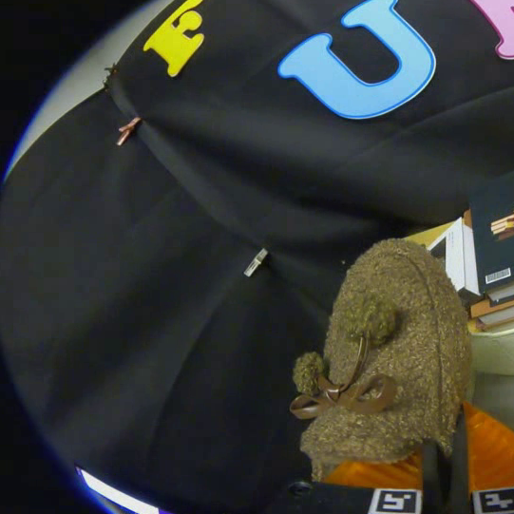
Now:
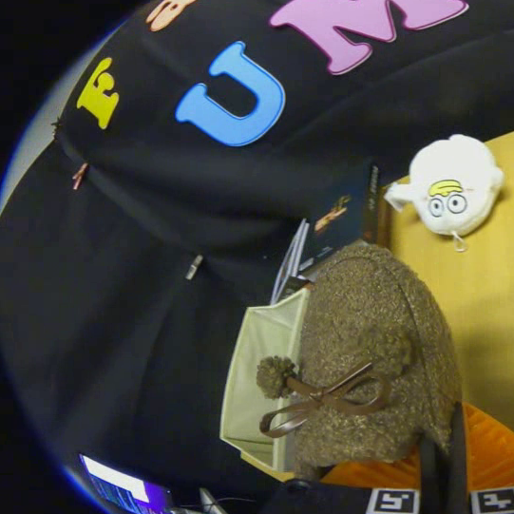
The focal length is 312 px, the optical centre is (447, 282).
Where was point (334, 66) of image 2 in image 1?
[505, 49]
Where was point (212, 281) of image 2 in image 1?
[273, 282]
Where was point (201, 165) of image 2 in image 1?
[295, 137]
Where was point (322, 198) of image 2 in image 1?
[484, 195]
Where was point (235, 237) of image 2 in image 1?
[315, 232]
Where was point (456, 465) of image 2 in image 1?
on the gripper
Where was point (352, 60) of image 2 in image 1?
out of view
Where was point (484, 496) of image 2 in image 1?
on the gripper
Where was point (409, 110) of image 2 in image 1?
out of view
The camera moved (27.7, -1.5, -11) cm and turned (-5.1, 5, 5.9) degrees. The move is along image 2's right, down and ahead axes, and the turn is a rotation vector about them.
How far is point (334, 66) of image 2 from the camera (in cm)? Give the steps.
In image 1: (505, 49)
Lens distortion: too large to triangulate
Depth by eye ≈ 51.4 cm
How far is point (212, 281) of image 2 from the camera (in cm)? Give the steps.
In image 1: (273, 282)
Lens distortion: too large to triangulate
Depth by eye ≈ 99.9 cm
